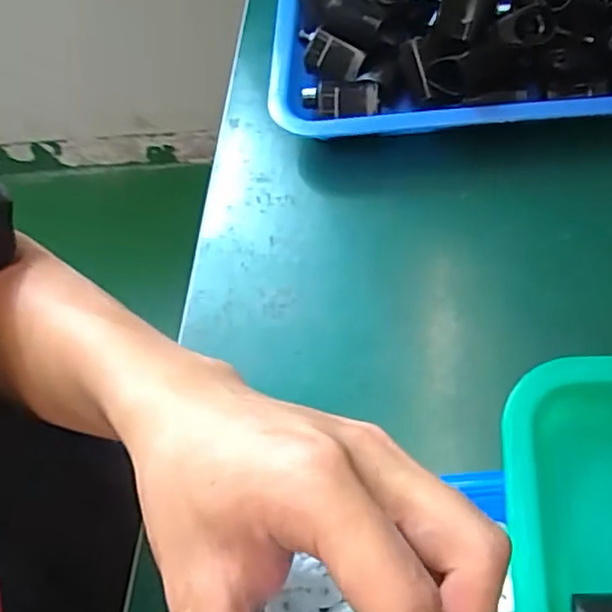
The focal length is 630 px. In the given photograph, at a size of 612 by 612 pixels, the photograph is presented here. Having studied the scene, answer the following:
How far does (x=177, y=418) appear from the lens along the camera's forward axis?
21.3cm

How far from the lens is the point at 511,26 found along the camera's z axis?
41.4cm

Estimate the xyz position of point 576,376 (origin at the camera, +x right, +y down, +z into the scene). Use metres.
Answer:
(0.126, 0.033, 0.272)

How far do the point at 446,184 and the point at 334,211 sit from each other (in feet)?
0.260

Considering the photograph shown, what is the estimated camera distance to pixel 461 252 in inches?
15.42

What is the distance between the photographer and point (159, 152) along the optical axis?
1.508 metres

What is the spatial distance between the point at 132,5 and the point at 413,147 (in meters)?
0.916

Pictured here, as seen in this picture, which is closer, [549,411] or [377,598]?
[377,598]

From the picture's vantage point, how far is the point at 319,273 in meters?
0.405

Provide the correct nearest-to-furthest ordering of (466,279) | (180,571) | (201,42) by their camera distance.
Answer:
(180,571), (466,279), (201,42)

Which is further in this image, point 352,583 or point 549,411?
point 549,411

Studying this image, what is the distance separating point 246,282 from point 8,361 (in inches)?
5.58

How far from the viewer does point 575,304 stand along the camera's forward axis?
1.166 ft

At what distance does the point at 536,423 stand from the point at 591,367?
37mm

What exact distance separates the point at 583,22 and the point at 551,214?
14.5 cm

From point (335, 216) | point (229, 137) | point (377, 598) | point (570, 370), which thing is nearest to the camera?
point (377, 598)

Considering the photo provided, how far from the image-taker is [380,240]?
0.409 m

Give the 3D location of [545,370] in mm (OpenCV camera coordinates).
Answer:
(112, 30, 277)

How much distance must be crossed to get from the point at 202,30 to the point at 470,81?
0.959 meters

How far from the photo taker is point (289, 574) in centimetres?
18.5

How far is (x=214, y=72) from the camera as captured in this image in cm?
131.5

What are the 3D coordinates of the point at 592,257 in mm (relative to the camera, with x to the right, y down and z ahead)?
(181, -30, 366)

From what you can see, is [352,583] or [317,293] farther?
[317,293]
